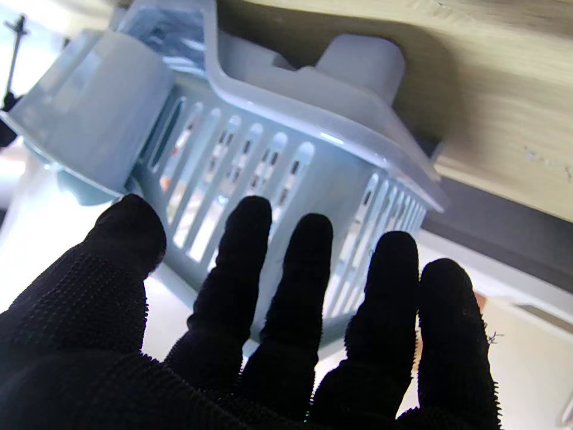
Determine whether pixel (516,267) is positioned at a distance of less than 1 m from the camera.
Yes.
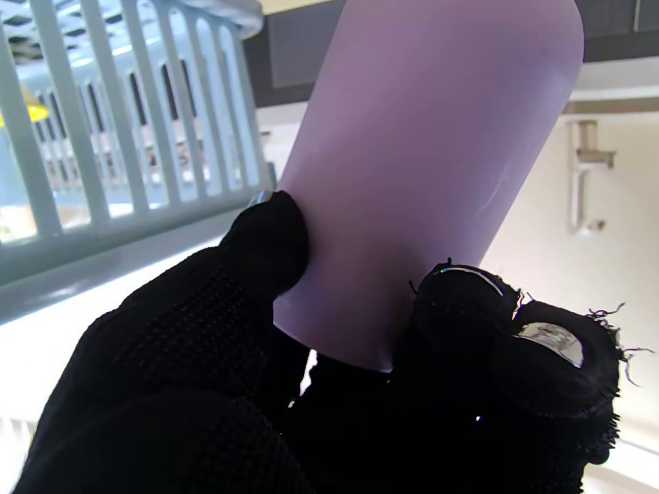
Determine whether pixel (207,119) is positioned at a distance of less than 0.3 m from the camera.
Yes.
